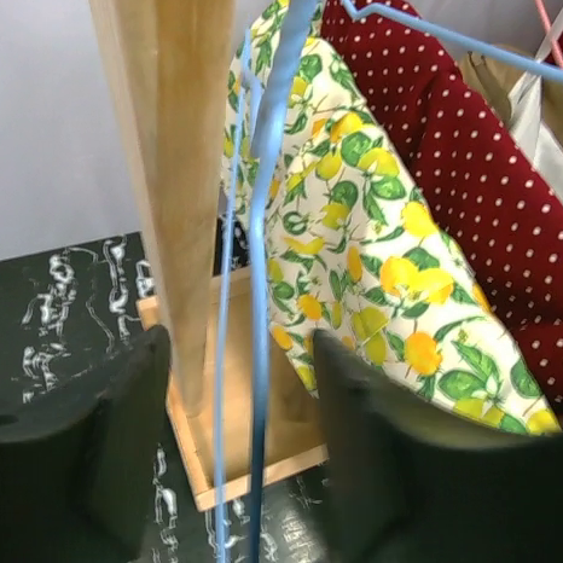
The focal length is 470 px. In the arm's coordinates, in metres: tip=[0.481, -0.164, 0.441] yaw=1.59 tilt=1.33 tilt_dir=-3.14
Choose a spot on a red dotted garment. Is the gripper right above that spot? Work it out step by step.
Red dotted garment: at (561, 300)
Spot straight below the gripper: (212, 463)
Error right in the picture: about 0.172 m
Error up in the picture: about 0.052 m
Picture right, in the arm's axes = (cos(yaw), sin(yaw)) = (cos(1.59), sin(1.59)) = (-0.019, 1.000)
Picture up, in the arm's axes = (-sin(yaw), cos(yaw)) = (-1.000, -0.019)
Move = error right * picture right + error up * picture up = 0.172 * (-0.019, 1.000) + 0.052 * (-1.000, -0.019) = (-0.055, 0.171) m
New position = tip + move = (0.481, -0.164) + (-0.055, 0.171) = (0.426, 0.007) m
Length of the move = sqrt((-0.055)^2 + 0.171^2) = 0.180 m
Lined up (within 0.02 m)? 0.180 >= 0.02, so no
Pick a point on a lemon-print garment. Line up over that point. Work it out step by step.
Lemon-print garment: at (361, 266)
Spot straight below the gripper: (212, 463)
Error right in the picture: about 0.078 m
Error up in the picture: about 0.083 m
Picture right, in the arm's axes = (cos(yaw), sin(yaw)) = (cos(1.59), sin(1.59)) = (-0.019, 1.000)
Picture up, in the arm's axes = (-sin(yaw), cos(yaw)) = (-1.000, -0.019)
Move = error right * picture right + error up * picture up = 0.078 * (-0.019, 1.000) + 0.083 * (-1.000, -0.019) = (-0.084, 0.076) m
New position = tip + move = (0.481, -0.164) + (-0.084, 0.076) = (0.397, -0.088) m
Length of the move = sqrt((-0.084)^2 + 0.076^2) = 0.113 m
Lined up before the move (within 0.02 m)? 0.113 >= 0.02, so no
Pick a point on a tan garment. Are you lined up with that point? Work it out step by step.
Tan garment: at (493, 79)
Spot straight below the gripper: (212, 463)
Error right in the picture: about 0.198 m
Error up in the picture: about 0.252 m
Picture right, in the arm's axes = (cos(yaw), sin(yaw)) = (cos(1.59), sin(1.59)) = (-0.019, 1.000)
Picture up, in the arm's axes = (-sin(yaw), cos(yaw)) = (-1.000, -0.019)
Move = error right * picture right + error up * picture up = 0.198 * (-0.019, 1.000) + 0.252 * (-1.000, -0.019) = (-0.256, 0.193) m
New position = tip + move = (0.481, -0.164) + (-0.256, 0.193) = (0.225, 0.029) m
Length of the move = sqrt((-0.256)^2 + 0.193^2) = 0.321 m
Lined up (within 0.02 m)? 0.321 >= 0.02, so no
